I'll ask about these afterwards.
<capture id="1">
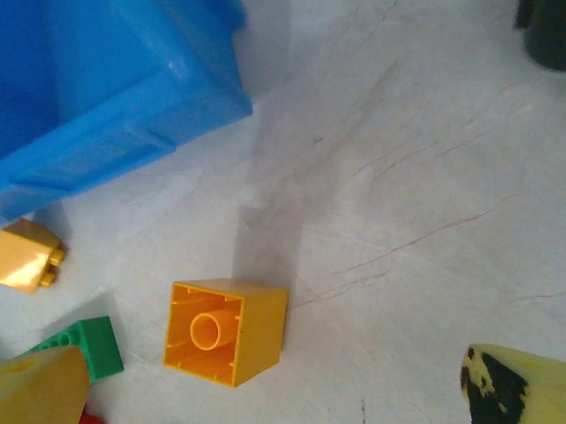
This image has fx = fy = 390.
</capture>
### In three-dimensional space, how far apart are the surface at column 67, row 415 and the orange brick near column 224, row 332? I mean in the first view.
0.062 m

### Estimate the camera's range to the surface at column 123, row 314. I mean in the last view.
0.204 m

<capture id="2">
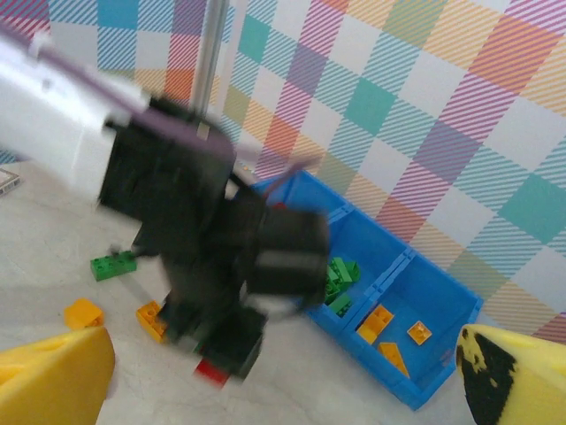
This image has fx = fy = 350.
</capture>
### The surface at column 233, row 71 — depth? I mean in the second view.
0.912 m

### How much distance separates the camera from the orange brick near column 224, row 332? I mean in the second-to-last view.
0.138 m

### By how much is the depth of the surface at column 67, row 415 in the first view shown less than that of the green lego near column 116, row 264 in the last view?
0.477 m

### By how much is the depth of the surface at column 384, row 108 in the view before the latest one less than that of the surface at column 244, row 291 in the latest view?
0.080 m

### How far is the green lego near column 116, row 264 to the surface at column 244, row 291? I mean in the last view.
0.399 m

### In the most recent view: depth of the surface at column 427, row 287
0.683 m

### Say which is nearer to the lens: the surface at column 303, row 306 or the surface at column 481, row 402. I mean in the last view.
The surface at column 481, row 402

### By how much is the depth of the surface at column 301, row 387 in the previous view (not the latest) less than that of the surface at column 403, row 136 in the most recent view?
0.510 m

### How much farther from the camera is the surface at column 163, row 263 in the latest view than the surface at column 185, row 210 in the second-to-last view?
0.033 m

